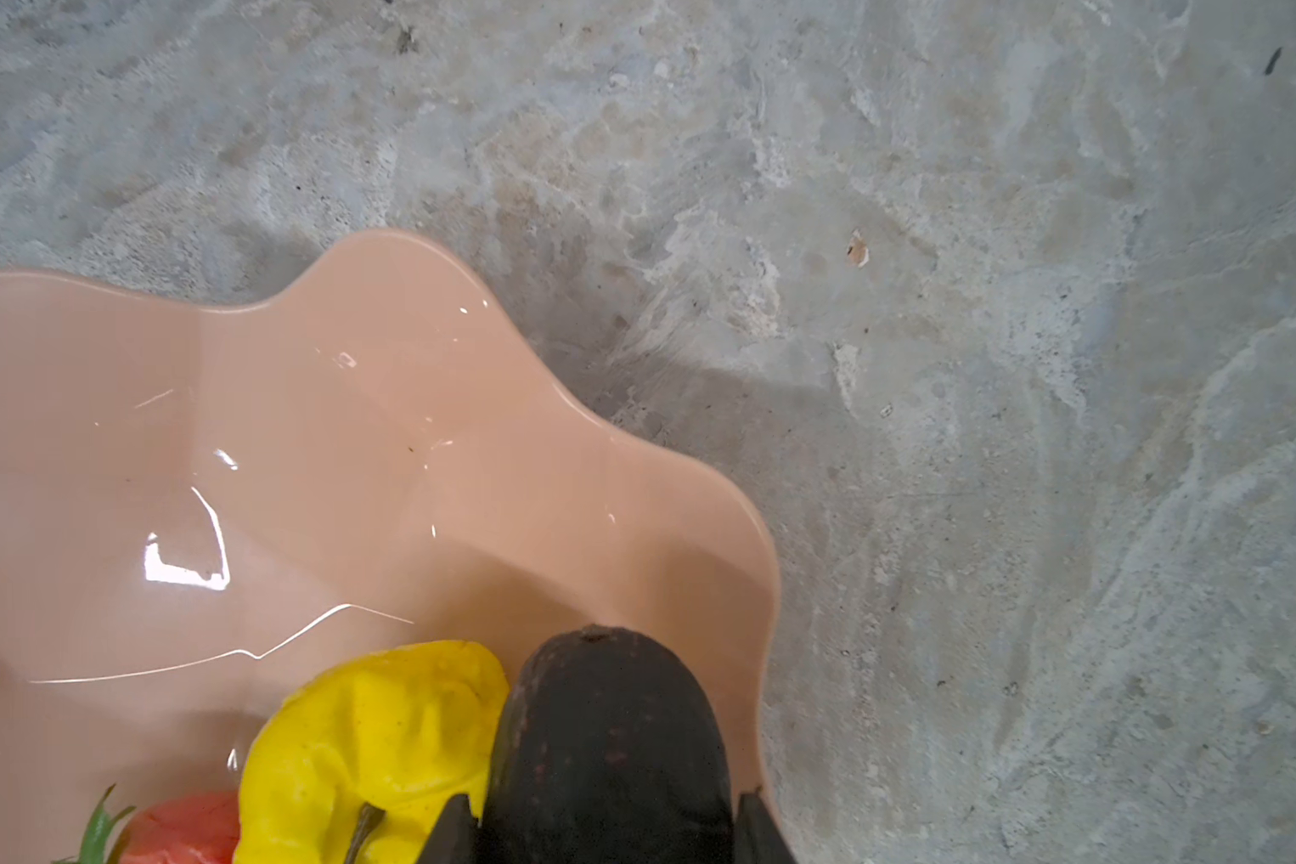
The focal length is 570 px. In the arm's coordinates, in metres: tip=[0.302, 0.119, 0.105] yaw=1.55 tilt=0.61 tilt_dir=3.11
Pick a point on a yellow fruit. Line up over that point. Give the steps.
Yellow fruit: pixel (385, 734)
Where the gripper would land: (632, 816)
Error right in the picture: about -0.057 m
Error up in the picture: about 0.002 m
Picture right, in the arm's axes = (cos(yaw), sin(yaw)) = (cos(1.55), sin(1.55)) = (0.021, 1.000)
Picture up, in the arm's axes = (-sin(yaw), cos(yaw)) = (-1.000, 0.021)
Move = error right * picture right + error up * picture up = -0.057 * (0.021, 1.000) + 0.002 * (-1.000, 0.021) = (-0.003, -0.057) m
Goal = tip + move = (0.302, 0.119) + (-0.003, -0.057) = (0.299, 0.062) m
Length of the move = sqrt((-0.003)^2 + (-0.057)^2) = 0.057 m
Already lined up (within 0.02 m)? 0.057 >= 0.02, so no
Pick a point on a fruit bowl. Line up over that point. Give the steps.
Fruit bowl: pixel (215, 500)
Where the gripper would land: (632, 816)
Error right in the picture: about -0.120 m
Error up in the picture: about 0.057 m
Picture right, in the arm's axes = (cos(yaw), sin(yaw)) = (cos(1.55), sin(1.55)) = (0.021, 1.000)
Picture up, in the arm's axes = (-sin(yaw), cos(yaw)) = (-1.000, 0.021)
Move = error right * picture right + error up * picture up = -0.120 * (0.021, 1.000) + 0.057 * (-1.000, 0.021) = (-0.060, -0.119) m
Goal = tip + move = (0.302, 0.119) + (-0.060, -0.119) = (0.242, 0.000) m
Length of the move = sqrt((-0.060)^2 + (-0.119)^2) = 0.133 m
Already lined up (within 0.02 m)? 0.133 >= 0.02, so no
